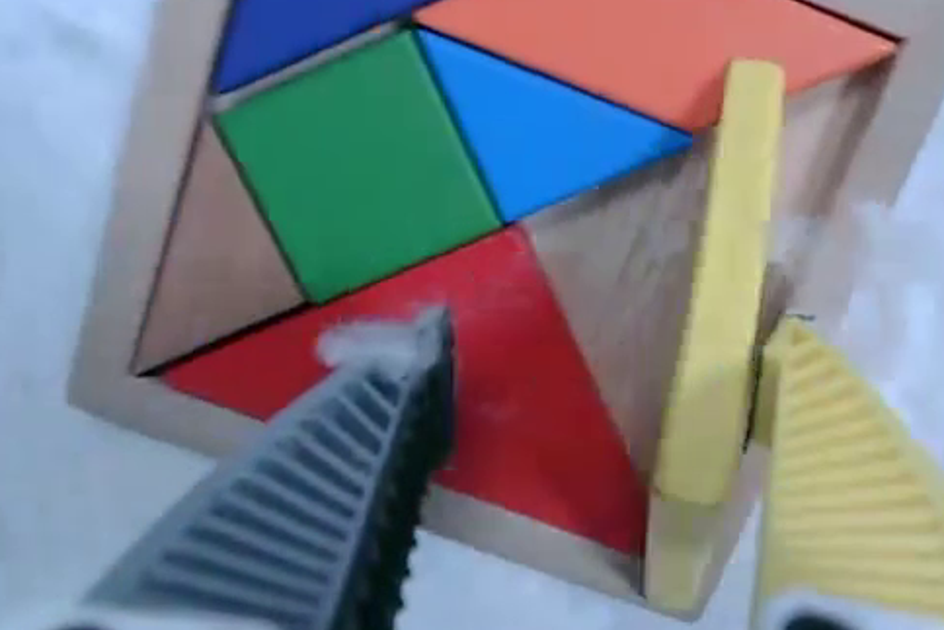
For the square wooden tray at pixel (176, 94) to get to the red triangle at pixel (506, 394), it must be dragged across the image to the right.
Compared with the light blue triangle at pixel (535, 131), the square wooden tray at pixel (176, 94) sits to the left in the photo.
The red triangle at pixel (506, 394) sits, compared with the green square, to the right in the photo.
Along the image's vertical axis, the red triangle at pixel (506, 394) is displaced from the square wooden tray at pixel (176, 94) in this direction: down.
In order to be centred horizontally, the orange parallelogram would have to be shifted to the left.
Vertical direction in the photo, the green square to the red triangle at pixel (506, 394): down.
